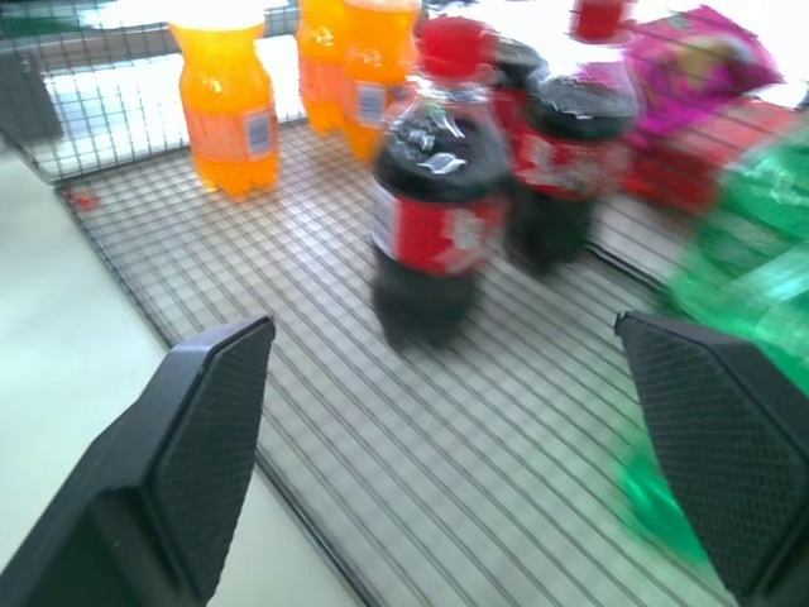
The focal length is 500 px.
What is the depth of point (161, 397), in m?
0.067
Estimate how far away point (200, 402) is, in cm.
6.8
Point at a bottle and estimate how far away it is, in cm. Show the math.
Pixel: (443, 161)
Edge pixels: (375, 180), (504, 183)
Apparent span = sqrt((504 - 375)**2 + (183 - 180)**2) = 129 px
Actual span ~ 6.0 cm
Distance = focal length * actual span / apparent span = 500 * 6.0 / 129 = 23.3 cm
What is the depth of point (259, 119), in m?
0.345
